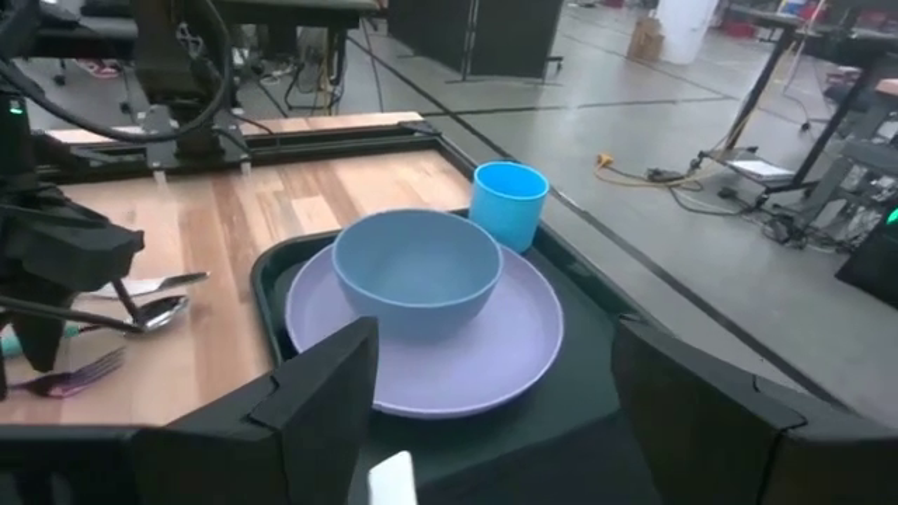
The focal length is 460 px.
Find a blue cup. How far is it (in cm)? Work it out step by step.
Pixel: (510, 204)
Opposite edges: (472, 194), (539, 214)
Span in the image = √((539 − 472)² + (214 − 194)²) = 70 px
Physical span ≈ 8.0 cm
Distance = focal length × physical span ÷ span in the image = 460 × 8.0 ÷ 70 = 52.6 cm
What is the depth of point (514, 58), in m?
4.37
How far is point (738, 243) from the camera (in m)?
2.41
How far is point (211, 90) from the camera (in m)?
0.58
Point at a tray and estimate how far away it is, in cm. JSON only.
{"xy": [543, 450], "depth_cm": 35.5}
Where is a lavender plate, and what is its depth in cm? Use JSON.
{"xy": [451, 376], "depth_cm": 39.1}
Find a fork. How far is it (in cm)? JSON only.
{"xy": [61, 385], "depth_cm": 34.9}
